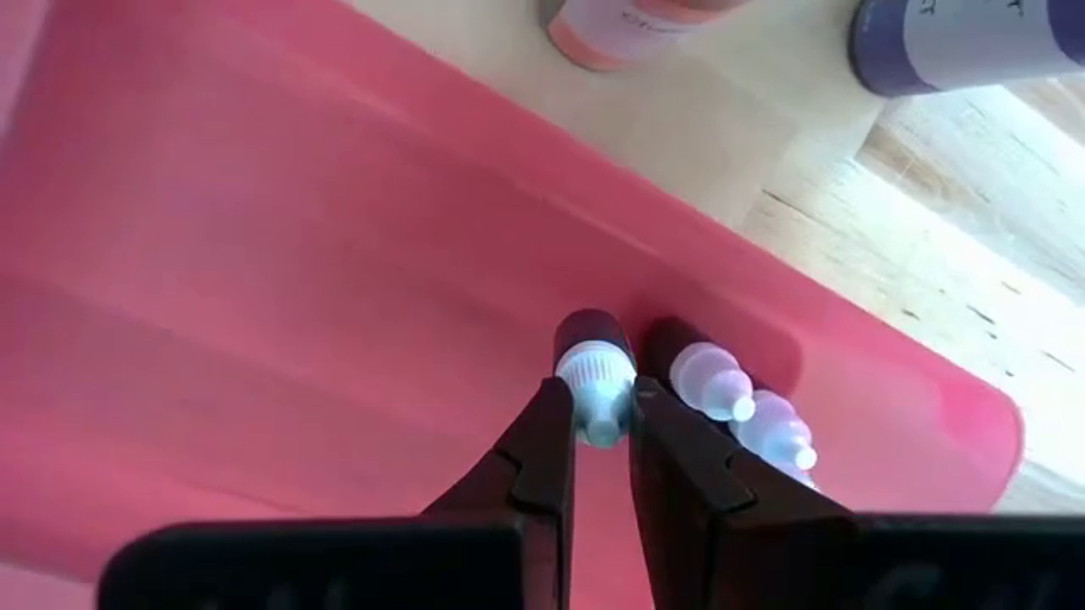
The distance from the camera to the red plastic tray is 149 millimeters.
